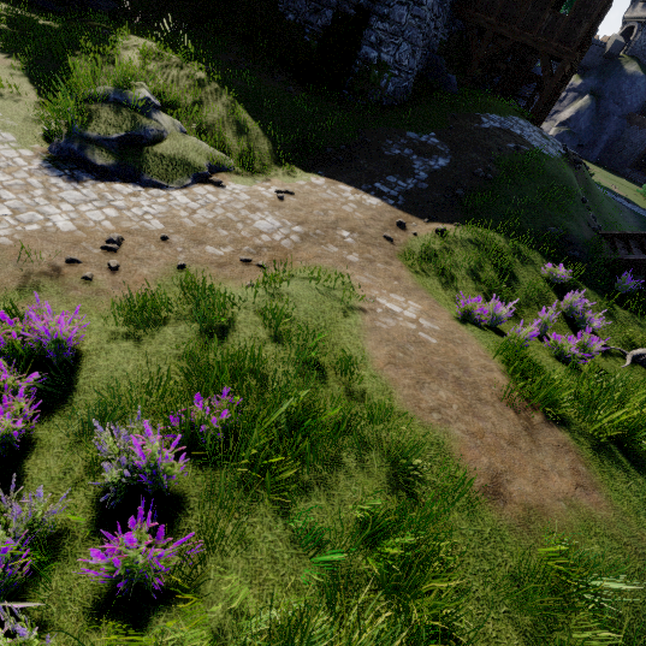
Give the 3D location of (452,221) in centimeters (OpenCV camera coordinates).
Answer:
(377, -294, 1136)

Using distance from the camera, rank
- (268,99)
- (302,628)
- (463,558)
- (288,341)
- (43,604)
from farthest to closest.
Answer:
(268,99), (288,341), (463,558), (43,604), (302,628)

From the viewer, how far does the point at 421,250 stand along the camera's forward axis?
10109 mm

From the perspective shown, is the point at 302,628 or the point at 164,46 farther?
the point at 164,46

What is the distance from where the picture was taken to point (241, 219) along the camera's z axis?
9.06 m

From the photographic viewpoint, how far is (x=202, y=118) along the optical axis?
12.5 m

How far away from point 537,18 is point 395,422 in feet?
72.4

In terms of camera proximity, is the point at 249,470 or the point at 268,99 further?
the point at 268,99

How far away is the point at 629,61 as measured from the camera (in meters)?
46.7

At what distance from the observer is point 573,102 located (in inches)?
1893

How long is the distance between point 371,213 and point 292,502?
896cm

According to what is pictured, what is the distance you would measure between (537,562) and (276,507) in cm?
259

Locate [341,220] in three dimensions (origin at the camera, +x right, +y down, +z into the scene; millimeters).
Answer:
(464, -2701, 10234)

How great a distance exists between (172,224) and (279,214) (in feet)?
8.78

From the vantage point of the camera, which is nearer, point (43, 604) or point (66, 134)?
point (43, 604)

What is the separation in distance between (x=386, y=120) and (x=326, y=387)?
13.2 metres

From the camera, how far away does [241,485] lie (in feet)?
11.6

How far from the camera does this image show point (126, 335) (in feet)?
17.4

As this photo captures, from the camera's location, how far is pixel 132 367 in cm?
477

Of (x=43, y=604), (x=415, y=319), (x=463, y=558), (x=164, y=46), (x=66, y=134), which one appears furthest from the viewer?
(x=164, y=46)

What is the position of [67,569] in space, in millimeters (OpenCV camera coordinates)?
(-1912, 1847, 2810)

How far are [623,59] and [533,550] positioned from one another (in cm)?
6406

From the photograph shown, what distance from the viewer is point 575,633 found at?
354 cm
